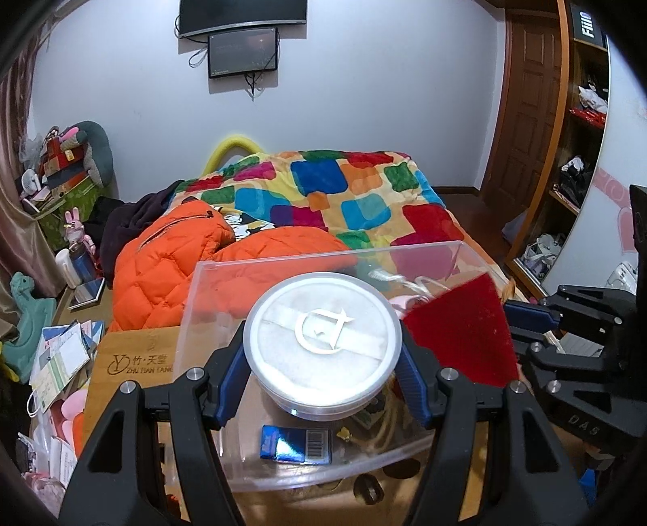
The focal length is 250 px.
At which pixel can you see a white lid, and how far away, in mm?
(323, 338), 93 mm

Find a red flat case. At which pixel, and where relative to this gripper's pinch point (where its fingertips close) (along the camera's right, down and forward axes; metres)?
(461, 328), offset (0.067, -0.002, -0.026)

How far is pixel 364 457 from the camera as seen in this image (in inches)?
5.19

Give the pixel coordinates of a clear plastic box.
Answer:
(283, 465)

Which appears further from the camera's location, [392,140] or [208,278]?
[392,140]

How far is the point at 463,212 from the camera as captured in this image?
5.968ft

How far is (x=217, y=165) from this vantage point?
1.411m

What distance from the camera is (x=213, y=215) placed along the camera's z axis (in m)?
0.385

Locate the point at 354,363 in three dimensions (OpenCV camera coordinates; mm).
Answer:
(11, 38, 86)

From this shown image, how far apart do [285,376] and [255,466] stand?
0.117m

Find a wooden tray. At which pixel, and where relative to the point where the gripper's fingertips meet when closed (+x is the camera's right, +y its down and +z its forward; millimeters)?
(130, 364), offset (-189, 66, 41)

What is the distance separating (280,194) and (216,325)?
0.566 metres

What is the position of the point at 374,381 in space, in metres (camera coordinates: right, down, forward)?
(0.018, 0.043, 0.081)

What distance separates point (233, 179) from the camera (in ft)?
2.390

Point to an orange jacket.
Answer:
(162, 263)

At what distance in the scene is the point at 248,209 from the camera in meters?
0.620

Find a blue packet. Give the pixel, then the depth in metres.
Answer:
(297, 444), 0.132 metres

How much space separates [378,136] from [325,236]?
4.854ft

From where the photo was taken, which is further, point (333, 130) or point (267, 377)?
point (333, 130)

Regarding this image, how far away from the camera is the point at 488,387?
0.067 metres

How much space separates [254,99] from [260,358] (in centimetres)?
156.7

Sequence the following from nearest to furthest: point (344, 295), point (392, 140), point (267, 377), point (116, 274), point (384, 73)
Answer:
point (267, 377) → point (344, 295) → point (116, 274) → point (384, 73) → point (392, 140)

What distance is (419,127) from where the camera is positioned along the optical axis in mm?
1601
